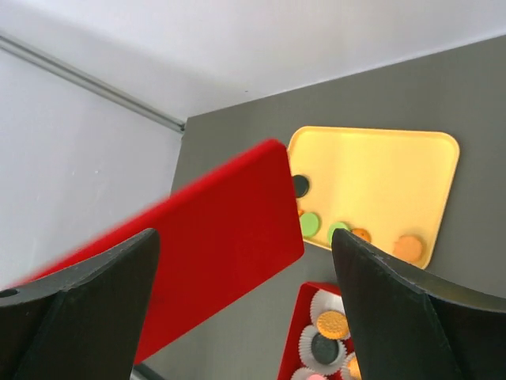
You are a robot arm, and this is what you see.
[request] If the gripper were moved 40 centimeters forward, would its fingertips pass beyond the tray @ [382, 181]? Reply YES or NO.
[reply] YES
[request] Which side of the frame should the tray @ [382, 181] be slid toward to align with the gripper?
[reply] left
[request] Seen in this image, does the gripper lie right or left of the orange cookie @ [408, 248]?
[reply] left
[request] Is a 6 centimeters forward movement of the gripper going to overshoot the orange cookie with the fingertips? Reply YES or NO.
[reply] NO
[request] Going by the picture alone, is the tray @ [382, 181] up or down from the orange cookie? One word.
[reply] up
